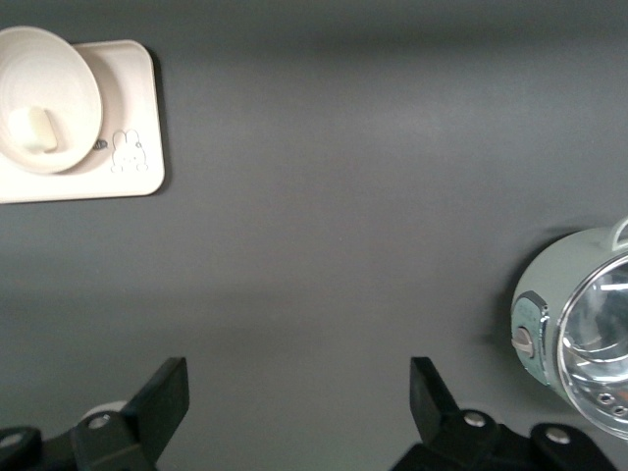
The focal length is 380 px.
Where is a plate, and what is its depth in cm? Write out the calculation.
Pixel: (46, 76)
Edges: (51, 32), (51, 172)
Size in pixels = 172 − 32 = 140 px
True size ≈ 19.7 cm
Distance from the camera = focal length × true size / size in pixels = 380 × 19.7 / 140 = 53.5 cm
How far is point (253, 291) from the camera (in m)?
0.594
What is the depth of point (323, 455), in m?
0.631
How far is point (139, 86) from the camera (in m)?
0.554
